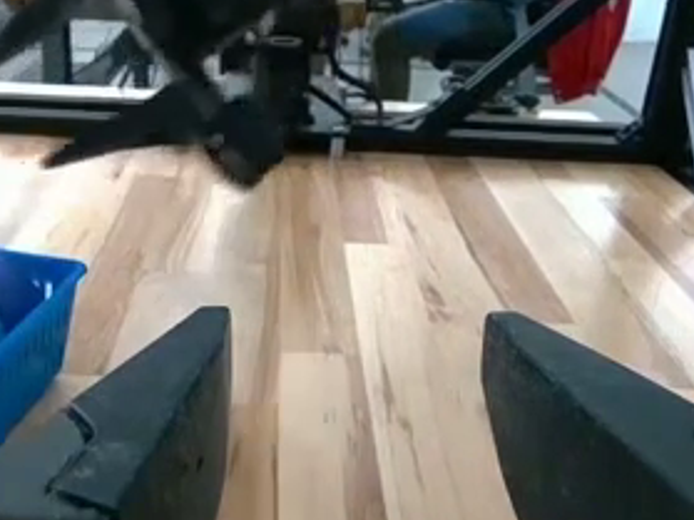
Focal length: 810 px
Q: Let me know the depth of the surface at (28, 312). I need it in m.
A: 0.370 m.
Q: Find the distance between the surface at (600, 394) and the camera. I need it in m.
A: 0.082 m.
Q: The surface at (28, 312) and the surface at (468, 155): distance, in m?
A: 0.517 m.
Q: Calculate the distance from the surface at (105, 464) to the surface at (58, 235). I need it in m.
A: 0.518 m.
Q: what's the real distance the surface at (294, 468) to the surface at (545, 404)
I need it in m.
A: 0.276 m.
